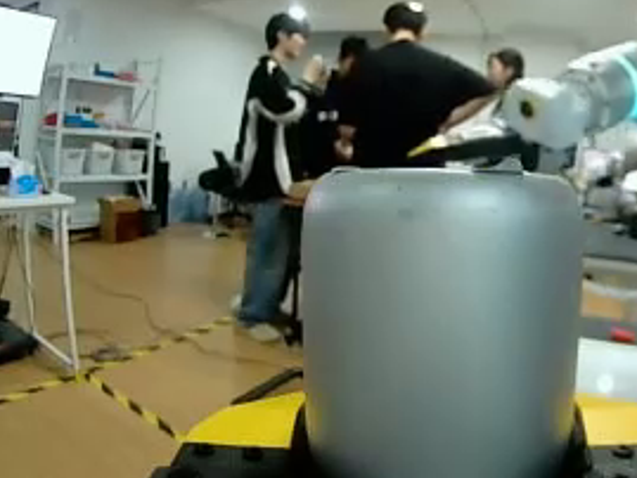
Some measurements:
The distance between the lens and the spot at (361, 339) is 0.078m.
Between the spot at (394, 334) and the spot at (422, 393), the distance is 0.010m.
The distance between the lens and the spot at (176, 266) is 3.845m.
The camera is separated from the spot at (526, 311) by 0.072m.
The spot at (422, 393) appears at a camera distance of 0.074m.
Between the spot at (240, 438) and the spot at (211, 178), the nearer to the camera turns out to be the spot at (240, 438).
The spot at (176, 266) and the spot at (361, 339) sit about 3.940m from each other.
